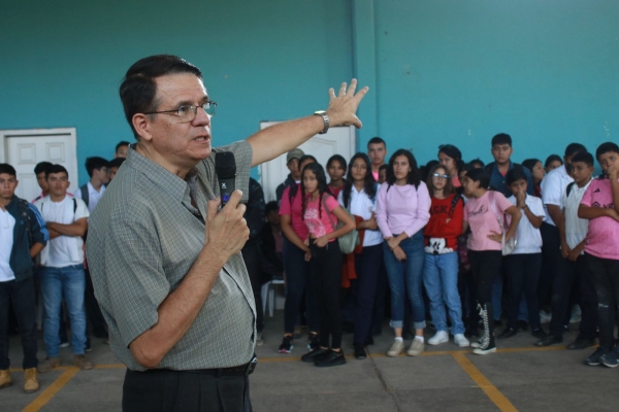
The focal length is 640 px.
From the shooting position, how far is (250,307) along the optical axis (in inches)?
88.2

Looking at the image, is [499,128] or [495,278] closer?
[495,278]

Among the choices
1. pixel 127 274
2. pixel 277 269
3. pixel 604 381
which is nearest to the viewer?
pixel 127 274

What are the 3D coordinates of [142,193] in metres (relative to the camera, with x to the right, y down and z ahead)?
(-0.52, -0.04, 2.02)

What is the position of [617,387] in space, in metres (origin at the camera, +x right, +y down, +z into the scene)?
(2.51, 1.48, 5.21)

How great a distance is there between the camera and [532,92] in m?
9.26

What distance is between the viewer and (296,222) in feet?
21.6

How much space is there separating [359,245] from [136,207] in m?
4.85

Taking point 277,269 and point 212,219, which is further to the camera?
point 277,269

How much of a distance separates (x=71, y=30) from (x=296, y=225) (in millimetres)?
4888

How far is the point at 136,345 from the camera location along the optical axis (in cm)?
191

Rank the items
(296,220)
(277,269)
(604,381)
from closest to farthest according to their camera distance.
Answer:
(604,381), (296,220), (277,269)

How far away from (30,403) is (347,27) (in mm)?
6396

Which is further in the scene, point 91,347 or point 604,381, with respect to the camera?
point 91,347

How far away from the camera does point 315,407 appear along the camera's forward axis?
197 inches

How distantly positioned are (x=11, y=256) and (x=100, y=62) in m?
4.24

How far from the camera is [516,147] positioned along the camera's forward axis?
9227 millimetres

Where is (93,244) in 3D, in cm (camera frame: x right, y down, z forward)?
(-69, 12, 204)

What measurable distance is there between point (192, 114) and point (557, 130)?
26.8ft

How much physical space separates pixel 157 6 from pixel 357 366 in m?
5.91

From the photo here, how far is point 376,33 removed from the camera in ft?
30.0

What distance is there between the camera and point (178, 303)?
1917 millimetres

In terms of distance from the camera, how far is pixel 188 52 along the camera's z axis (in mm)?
9125
